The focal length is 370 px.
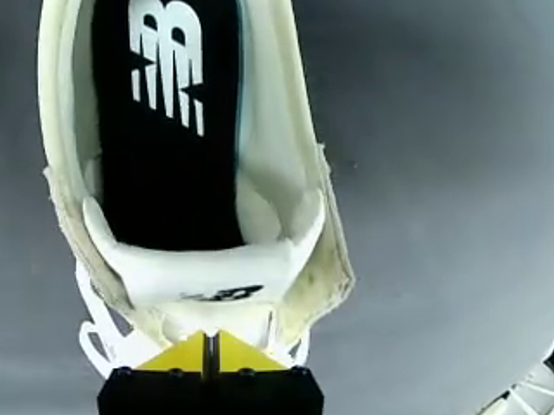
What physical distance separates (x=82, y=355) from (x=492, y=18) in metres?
0.392

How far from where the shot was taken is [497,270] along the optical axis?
345 millimetres

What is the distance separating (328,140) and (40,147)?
156 mm

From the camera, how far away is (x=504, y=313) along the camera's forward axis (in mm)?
403

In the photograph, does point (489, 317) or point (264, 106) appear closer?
point (264, 106)

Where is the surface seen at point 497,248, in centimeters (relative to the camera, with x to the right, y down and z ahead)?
(23.3, 4.2, 32.8)

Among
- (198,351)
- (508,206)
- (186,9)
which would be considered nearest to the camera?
(198,351)

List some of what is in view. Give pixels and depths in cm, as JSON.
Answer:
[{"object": "tongue", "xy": [205, 286], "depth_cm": 9.8}, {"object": "black insole", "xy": [161, 102], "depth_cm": 13.4}]

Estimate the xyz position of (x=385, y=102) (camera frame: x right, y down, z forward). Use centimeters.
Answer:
(6.9, -6.3, 21.3)

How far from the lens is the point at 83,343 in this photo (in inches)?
7.64

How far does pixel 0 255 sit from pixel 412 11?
0.949 ft

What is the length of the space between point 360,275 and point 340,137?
0.105 meters

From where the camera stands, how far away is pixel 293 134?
0.102 m

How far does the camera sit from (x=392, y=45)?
0.201 meters

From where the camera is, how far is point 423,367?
1.175 ft

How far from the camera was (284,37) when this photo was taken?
0.301 feet

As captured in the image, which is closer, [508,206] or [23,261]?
[23,261]

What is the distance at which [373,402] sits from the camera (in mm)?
347
